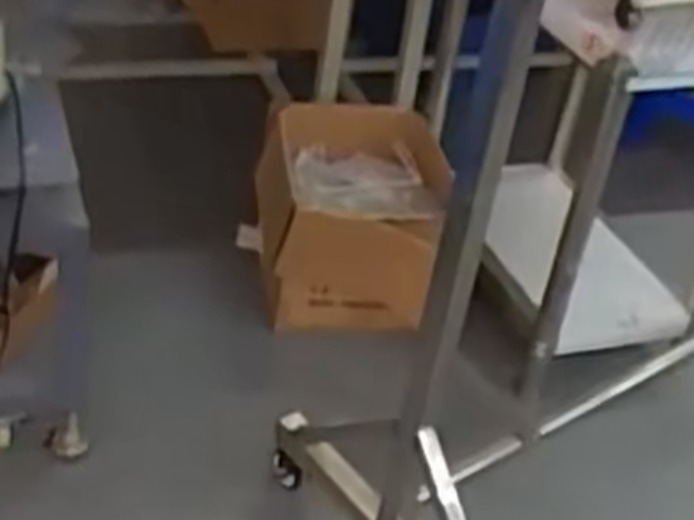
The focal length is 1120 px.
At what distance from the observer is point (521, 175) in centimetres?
270.6

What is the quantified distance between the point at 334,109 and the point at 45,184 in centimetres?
91.6

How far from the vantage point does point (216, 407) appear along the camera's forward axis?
6.923ft

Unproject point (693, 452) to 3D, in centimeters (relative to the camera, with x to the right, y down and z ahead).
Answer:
(66.6, 36.8, 221.8)

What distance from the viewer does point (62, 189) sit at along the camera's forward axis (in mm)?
1626

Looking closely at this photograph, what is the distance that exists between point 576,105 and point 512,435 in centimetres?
99.7

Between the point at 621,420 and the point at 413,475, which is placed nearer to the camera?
the point at 413,475

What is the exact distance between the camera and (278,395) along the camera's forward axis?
2.140 m

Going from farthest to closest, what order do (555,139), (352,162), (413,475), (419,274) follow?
1. (555,139)
2. (352,162)
3. (419,274)
4. (413,475)

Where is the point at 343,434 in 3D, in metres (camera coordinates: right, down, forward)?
(-0.006, 0.269, 1.758)

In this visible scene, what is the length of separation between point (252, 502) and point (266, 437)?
0.418ft

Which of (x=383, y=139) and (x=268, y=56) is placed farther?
(x=268, y=56)

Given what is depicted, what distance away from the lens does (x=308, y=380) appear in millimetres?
2137

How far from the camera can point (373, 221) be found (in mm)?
2082

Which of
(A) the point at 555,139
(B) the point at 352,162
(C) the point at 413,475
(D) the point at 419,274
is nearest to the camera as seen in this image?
(C) the point at 413,475

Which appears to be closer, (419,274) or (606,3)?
(606,3)

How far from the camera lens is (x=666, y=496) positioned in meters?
2.169

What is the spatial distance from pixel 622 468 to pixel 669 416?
167 millimetres

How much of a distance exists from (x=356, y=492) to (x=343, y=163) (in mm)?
852

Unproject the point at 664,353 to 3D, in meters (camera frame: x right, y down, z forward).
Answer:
(0.593, 0.173, 2.138)

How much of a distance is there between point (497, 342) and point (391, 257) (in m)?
0.332

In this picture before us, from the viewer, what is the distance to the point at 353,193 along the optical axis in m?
2.307

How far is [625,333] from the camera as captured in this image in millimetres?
2303
